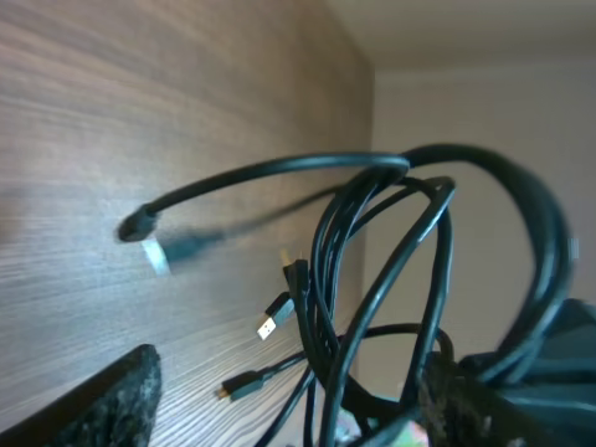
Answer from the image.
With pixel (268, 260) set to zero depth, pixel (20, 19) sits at -12.1 inches.
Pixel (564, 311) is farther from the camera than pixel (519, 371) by 1.3 inches.
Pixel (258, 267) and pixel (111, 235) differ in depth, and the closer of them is pixel (111, 235).
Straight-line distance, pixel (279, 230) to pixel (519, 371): 17.0 inches.
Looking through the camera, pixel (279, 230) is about 22.4 inches away.
